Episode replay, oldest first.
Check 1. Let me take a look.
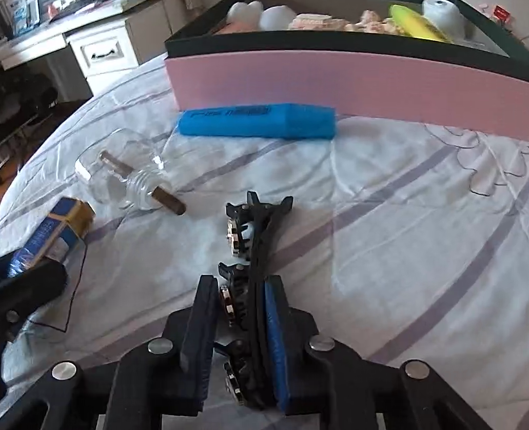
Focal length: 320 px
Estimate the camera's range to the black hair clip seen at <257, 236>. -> 13 centimeters
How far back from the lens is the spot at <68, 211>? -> 13 centimeters
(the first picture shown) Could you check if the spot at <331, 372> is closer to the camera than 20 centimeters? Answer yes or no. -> Yes
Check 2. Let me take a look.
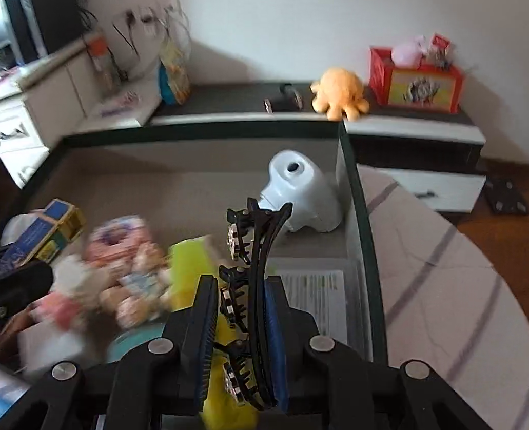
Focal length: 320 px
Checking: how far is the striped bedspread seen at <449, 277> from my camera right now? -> 20 centimeters
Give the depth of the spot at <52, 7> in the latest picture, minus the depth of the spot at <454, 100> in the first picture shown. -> 59 centimeters
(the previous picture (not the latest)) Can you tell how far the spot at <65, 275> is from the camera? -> 12 centimeters
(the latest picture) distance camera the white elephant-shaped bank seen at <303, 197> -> 21 centimeters
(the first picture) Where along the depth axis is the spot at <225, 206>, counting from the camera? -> 14 centimeters
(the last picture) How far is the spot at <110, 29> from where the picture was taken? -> 103 centimeters
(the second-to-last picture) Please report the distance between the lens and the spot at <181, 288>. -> 13 centimeters
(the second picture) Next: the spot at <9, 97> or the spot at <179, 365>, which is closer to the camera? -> The spot at <179, 365>
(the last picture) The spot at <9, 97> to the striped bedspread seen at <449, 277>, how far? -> 116 centimeters
